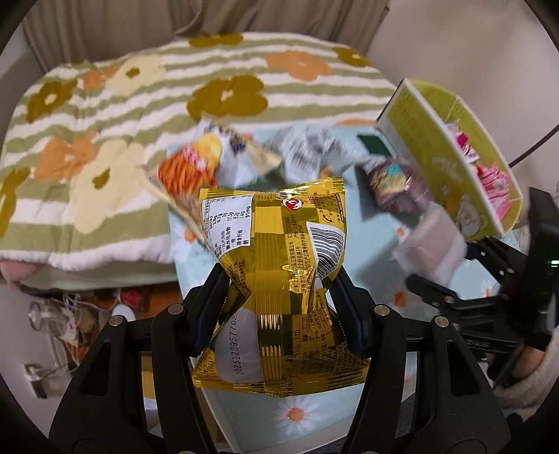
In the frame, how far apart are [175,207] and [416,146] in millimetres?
375

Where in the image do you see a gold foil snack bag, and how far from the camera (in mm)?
(280, 279), 79 mm

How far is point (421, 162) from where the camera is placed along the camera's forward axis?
30.2cm

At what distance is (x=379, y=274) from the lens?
25.6 cm

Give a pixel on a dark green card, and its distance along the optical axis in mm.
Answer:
(376, 145), 351 mm

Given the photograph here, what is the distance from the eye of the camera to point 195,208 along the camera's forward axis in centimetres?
20.3

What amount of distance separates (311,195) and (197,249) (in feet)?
0.557

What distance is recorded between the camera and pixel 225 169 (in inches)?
8.21

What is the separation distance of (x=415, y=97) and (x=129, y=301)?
110.4cm

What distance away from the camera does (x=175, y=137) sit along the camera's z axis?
1.590ft

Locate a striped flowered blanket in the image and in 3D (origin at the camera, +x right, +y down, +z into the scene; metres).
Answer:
[105,140], at (-0.516, -0.221, 0.455)

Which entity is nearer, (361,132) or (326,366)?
(326,366)

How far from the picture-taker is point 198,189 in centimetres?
19.8

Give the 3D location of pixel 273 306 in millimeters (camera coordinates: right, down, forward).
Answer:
(-2, 34, 75)

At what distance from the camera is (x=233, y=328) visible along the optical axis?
7.3cm

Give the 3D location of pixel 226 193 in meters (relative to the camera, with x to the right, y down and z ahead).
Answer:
(-0.028, -0.011, 0.110)

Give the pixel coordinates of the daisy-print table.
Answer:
(297, 419)

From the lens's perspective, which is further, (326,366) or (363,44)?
(363,44)

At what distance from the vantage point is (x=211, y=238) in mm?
96

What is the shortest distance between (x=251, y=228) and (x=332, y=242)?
0.037 m

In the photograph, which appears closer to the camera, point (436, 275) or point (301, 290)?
point (301, 290)
